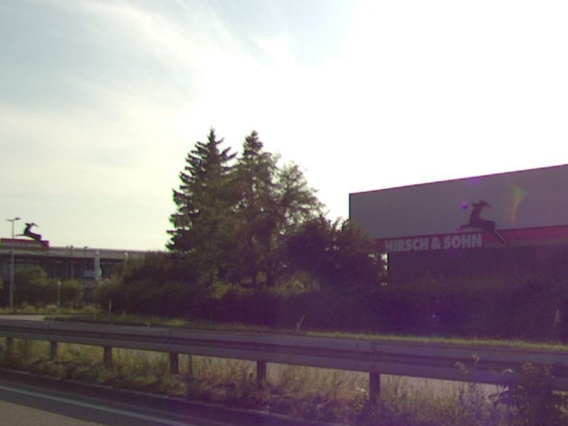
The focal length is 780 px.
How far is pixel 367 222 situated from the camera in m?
55.5

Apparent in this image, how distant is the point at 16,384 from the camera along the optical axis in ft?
43.6

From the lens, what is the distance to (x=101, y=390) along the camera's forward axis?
11.2 m

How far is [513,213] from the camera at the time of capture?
148 ft

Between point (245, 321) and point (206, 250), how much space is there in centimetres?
637

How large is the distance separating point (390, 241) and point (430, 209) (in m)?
4.16

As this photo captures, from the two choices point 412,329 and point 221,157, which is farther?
point 221,157

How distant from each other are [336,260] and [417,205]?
36.5 feet

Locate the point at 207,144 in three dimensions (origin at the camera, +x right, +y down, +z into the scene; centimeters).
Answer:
(-648, -581, 7299)

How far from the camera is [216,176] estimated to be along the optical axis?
192 ft

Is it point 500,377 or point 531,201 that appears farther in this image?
point 531,201

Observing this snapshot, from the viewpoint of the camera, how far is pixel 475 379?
6649mm

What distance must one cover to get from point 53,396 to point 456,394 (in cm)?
562

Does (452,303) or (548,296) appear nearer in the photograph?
(548,296)

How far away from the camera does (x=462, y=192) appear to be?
1914 inches

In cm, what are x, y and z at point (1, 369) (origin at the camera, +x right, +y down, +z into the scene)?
(-472, 262, 1440)

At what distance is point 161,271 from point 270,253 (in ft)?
74.4

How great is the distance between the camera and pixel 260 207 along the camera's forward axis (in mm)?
54845

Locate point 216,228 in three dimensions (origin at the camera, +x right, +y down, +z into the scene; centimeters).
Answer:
(-428, 105, 5370)

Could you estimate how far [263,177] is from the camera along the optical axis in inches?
2049

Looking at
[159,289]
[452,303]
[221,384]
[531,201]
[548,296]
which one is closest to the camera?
[221,384]

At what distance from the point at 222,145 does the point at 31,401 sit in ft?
204

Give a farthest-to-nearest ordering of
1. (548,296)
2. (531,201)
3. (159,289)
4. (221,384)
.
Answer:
1. (159,289)
2. (531,201)
3. (548,296)
4. (221,384)
